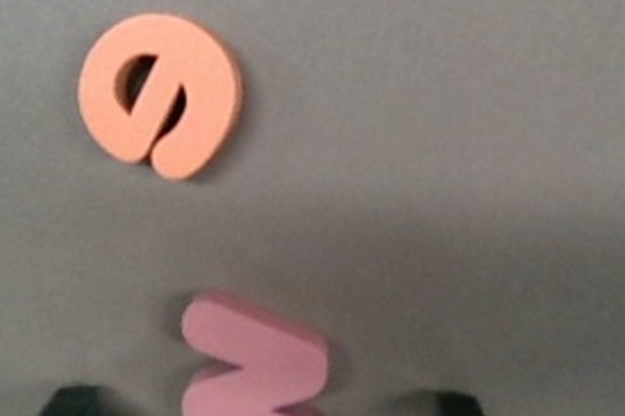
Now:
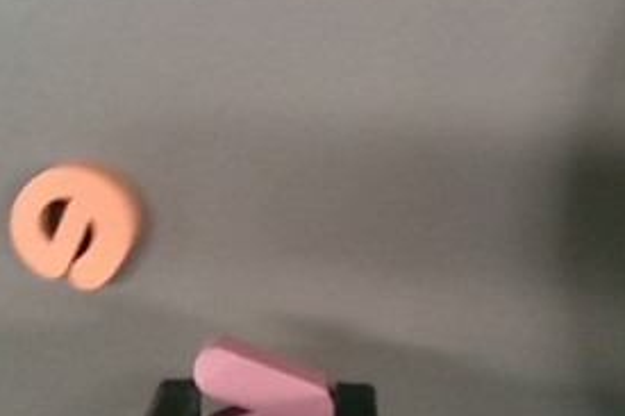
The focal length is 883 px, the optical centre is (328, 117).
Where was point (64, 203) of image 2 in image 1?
[149, 61]
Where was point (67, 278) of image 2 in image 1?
[147, 162]
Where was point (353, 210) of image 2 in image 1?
[529, 82]
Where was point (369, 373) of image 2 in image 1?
[543, 309]
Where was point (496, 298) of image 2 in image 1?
out of view
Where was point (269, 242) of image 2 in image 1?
[416, 122]
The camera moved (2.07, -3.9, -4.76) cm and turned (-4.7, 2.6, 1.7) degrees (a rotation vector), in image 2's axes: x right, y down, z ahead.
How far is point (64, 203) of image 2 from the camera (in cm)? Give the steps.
In image 1: (149, 61)
Lens distortion: small
Without the rotation = (149, 61) rotated by (4.7, -2.6, -1.7) degrees = (102, -7)
Parallax in y = -7 − 203 = -210 px
Pixels from centre = -7 − 117 = -124 px
Depth = (focal length × move down − pixels from centre × move ahead) / parallax = (883 × (-3.9) − (-124) × (-4.76)) / (-210) = (-3443.7 − 590.24) / (-210) = -4033.94 / (-210) = 19.2 cm
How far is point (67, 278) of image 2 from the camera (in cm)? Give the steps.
In image 1: (147, 162)
Lens distortion: small
Without the rotation = (147, 162) rotated by (4.7, -2.6, -1.7) degrees = (105, 96)
Parallax in y = 96 − 278 = -182 px
Pixels from centre = 96 − 117 = -21 px
Depth = (focal length × move down − pixels from centre × move ahead) / parallax = (883 × (-3.9) − (-21) × (-4.76)) / (-182) = (-3443.7 − 99.96) / (-182) = -3543.66 / (-182) = 19.5 cm
